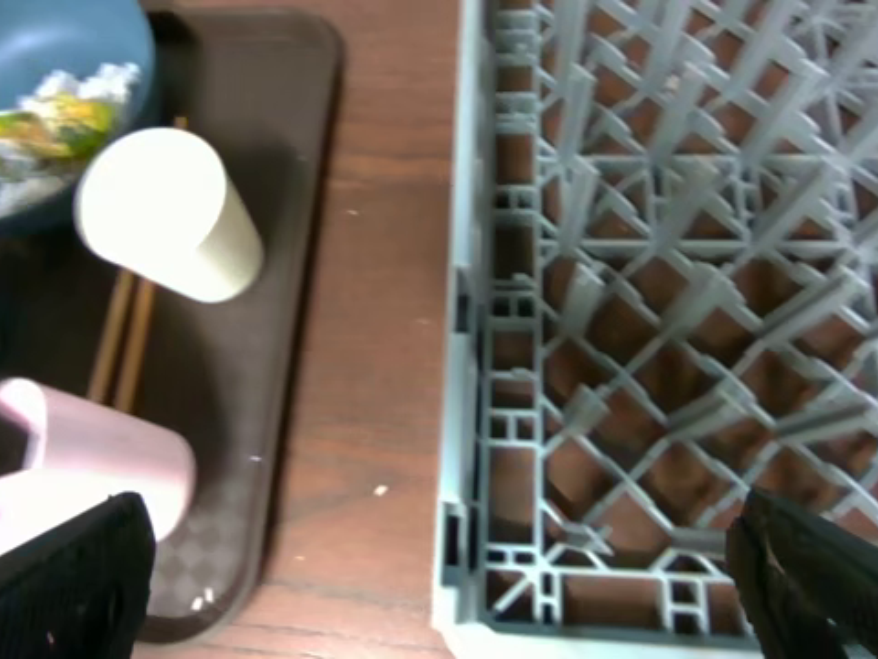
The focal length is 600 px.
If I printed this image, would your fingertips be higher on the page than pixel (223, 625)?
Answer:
Yes.
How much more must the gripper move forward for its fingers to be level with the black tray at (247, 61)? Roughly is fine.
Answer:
39cm in the pointing direction.
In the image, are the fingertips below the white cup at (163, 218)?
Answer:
Yes.
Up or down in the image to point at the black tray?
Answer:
Shift up.
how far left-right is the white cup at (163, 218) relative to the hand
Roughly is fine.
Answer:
Maybe 13cm to the left.
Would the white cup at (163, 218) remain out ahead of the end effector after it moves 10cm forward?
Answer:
yes
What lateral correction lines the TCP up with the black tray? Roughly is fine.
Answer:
Approximately 13cm to the left.
